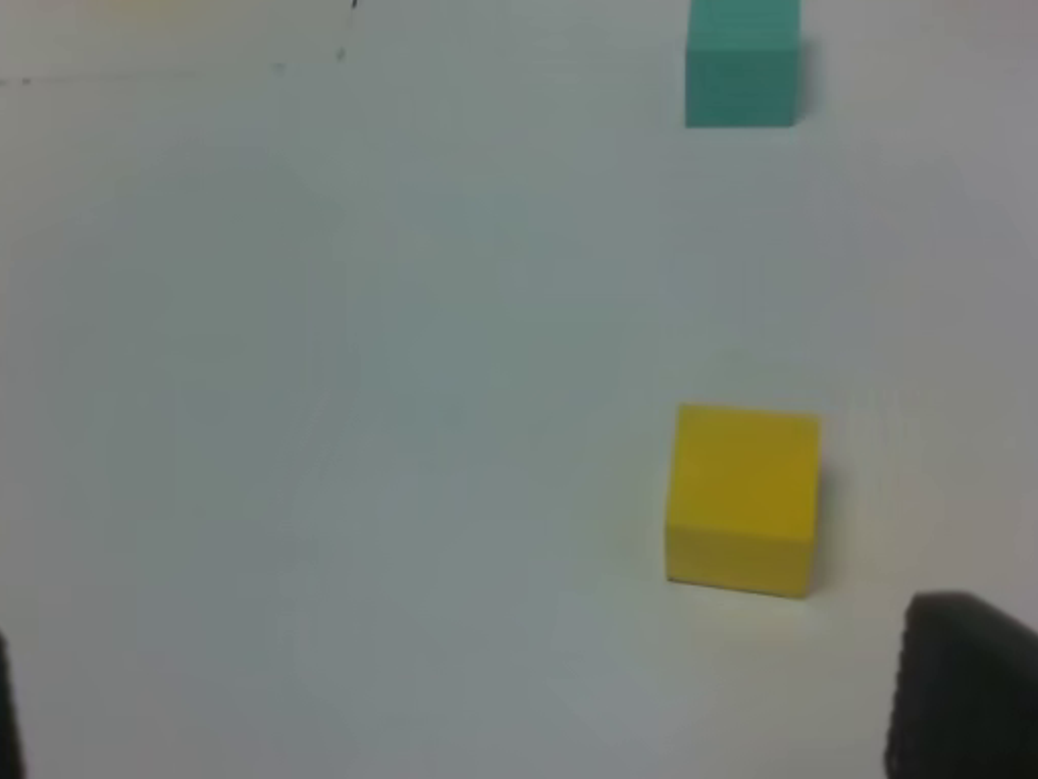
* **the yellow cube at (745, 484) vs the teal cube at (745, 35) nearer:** yellow cube
